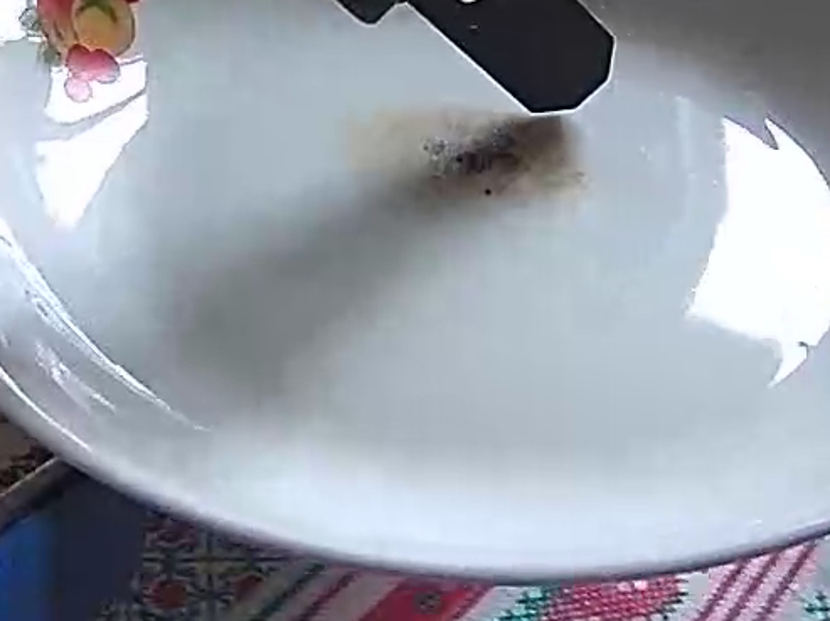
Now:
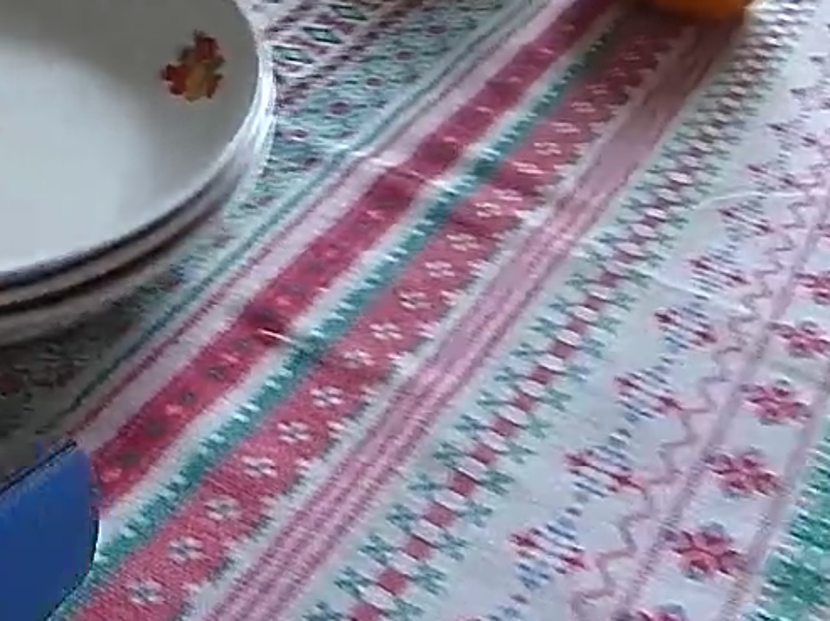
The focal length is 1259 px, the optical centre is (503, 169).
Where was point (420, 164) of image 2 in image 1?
hidden
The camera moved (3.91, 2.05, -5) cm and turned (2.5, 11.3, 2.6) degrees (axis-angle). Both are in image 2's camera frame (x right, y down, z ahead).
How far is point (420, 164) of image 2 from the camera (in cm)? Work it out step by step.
Match in image 1: hidden, so can't triangulate
Estimated depth ≈ 39.1 cm
